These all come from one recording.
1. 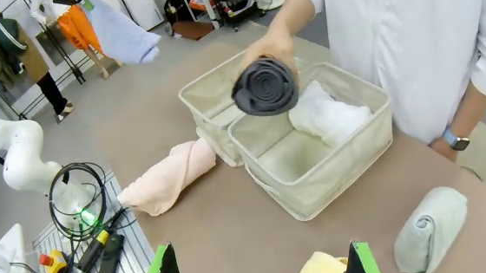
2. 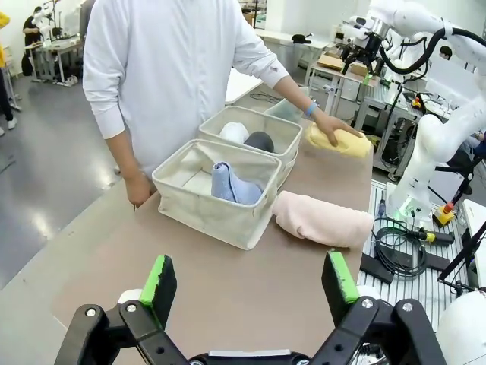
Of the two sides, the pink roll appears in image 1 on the left.
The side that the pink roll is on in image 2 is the right.
